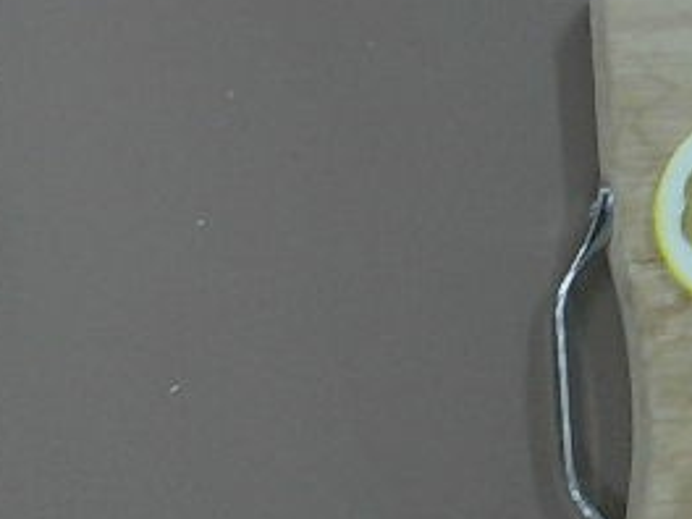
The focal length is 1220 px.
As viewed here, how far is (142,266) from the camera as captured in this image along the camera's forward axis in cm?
35.7

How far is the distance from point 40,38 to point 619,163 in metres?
0.176

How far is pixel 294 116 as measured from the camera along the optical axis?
0.366m

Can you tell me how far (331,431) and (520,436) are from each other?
55mm

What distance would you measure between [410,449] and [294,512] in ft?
0.123

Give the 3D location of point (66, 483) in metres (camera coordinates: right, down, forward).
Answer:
(-0.079, 0.064, 0.347)

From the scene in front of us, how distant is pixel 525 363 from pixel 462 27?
0.340ft

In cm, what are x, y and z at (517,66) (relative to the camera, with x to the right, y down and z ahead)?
(5.2, -5.9, 37.2)

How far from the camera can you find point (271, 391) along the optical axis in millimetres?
354

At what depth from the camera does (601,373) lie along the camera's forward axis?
361 millimetres

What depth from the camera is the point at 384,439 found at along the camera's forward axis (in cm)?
35.5

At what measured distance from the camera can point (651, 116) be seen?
0.358 m

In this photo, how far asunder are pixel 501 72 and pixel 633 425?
112 millimetres

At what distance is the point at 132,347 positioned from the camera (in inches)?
13.92

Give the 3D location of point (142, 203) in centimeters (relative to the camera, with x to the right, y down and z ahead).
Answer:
(-6.0, -1.7, 35.9)

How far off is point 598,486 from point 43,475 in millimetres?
159

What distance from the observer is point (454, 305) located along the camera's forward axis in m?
0.361

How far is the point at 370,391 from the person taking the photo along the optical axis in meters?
0.356
